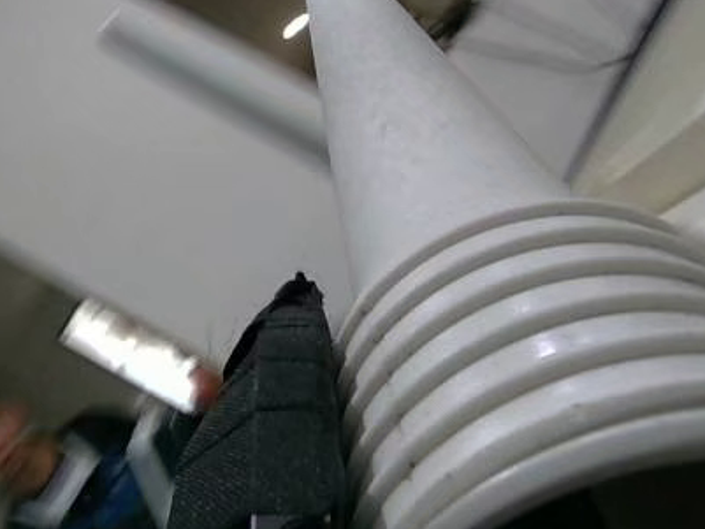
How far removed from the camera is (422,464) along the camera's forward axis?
0.229 ft

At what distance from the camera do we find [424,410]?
70mm

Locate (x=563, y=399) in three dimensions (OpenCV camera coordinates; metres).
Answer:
(0.019, 0.013, 0.069)

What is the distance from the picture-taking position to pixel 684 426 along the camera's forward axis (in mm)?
66

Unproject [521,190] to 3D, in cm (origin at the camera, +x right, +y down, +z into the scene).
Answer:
(2.1, -0.9, 8.9)

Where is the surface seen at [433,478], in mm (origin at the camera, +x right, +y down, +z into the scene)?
(7, 20, 68)

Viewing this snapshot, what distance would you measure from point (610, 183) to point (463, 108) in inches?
15.71

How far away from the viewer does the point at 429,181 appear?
9.8 centimetres

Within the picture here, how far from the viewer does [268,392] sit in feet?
0.236

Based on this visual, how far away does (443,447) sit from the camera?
0.070 meters

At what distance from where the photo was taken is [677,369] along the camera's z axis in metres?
0.070

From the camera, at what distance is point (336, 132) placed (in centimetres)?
12.8

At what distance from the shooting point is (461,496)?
0.067m

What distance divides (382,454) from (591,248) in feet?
0.098

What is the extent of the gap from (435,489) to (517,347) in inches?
0.62

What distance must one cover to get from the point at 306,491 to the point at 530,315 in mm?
27
